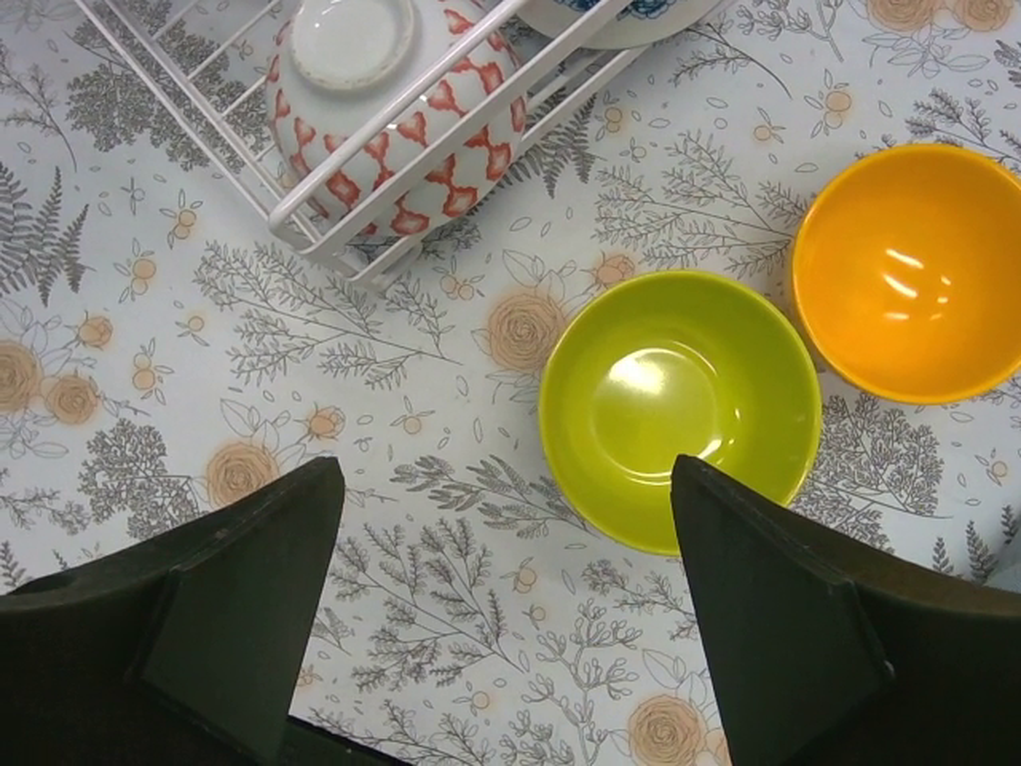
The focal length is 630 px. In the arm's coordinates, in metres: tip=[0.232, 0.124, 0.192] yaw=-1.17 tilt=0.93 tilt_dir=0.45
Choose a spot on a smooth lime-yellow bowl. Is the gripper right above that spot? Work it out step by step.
Smooth lime-yellow bowl: at (678, 363)
Spot straight below the gripper: (531, 447)
Gap right in the picture: about 0.069 m
Gap up in the picture: about 0.040 m
Picture right, in the arm's axes = (cos(yaw), sin(yaw)) = (cos(-1.17), sin(-1.17)) = (0.390, -0.921)
Picture up, in the arm's axes = (-sin(yaw), cos(yaw)) = (0.921, 0.390)
Move = gap right * picture right + gap up * picture up = 0.069 * (0.390, -0.921) + 0.040 * (0.921, 0.390) = (0.064, -0.048) m
New position = tip + move = (0.232, 0.124) + (0.064, -0.048) = (0.296, 0.076) m
Length of the move = sqrt(0.064^2 + (-0.048)^2) = 0.080 m
Lined up (within 0.02 m)? 0.080 >= 0.02, so no
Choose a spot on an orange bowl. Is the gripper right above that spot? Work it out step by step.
Orange bowl: at (905, 264)
Spot straight below the gripper: (531, 447)
Gap right in the picture: about 0.180 m
Gap up in the picture: about 0.090 m
Picture right, in the arm's axes = (cos(yaw), sin(yaw)) = (cos(-1.17), sin(-1.17)) = (0.390, -0.921)
Picture up, in the arm's axes = (-sin(yaw), cos(yaw)) = (0.921, 0.390)
Move = gap right * picture right + gap up * picture up = 0.180 * (0.390, -0.921) + 0.090 * (0.921, 0.390) = (0.153, -0.131) m
New position = tip + move = (0.232, 0.124) + (0.153, -0.131) = (0.385, -0.007) m
Length of the move = sqrt(0.153^2 + (-0.131)^2) = 0.201 m
Lined up (within 0.02 m)? 0.201 >= 0.02, so no
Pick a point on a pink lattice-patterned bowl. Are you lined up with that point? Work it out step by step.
Pink lattice-patterned bowl: at (348, 55)
Spot straight below the gripper: (531, 447)
Gap right in the picture: about -0.065 m
Gap up in the picture: about 0.147 m
Picture right, in the arm's axes = (cos(yaw), sin(yaw)) = (cos(-1.17), sin(-1.17)) = (0.390, -0.921)
Picture up, in the arm's axes = (-sin(yaw), cos(yaw)) = (0.921, 0.390)
Move = gap right * picture right + gap up * picture up = -0.065 * (0.390, -0.921) + 0.147 * (0.921, 0.390) = (0.110, 0.117) m
New position = tip + move = (0.232, 0.124) + (0.110, 0.117) = (0.342, 0.241) m
Length of the move = sqrt(0.110^2 + 0.117^2) = 0.161 m
Lined up (within 0.02 m)? 0.161 >= 0.02, so no
